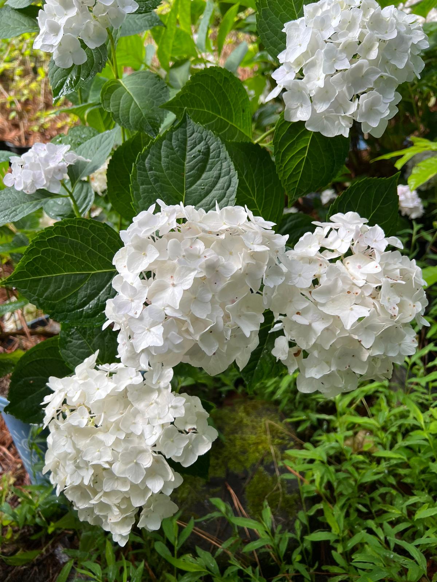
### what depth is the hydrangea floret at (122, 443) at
Approximately 61.8 cm.

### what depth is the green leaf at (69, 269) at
Approximately 64.6 cm.

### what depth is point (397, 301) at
Approximately 57.4 cm.

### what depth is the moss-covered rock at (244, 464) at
Approximately 90.9 cm.

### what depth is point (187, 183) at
Approximately 65.0 cm.

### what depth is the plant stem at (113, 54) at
Approximately 71.4 cm.

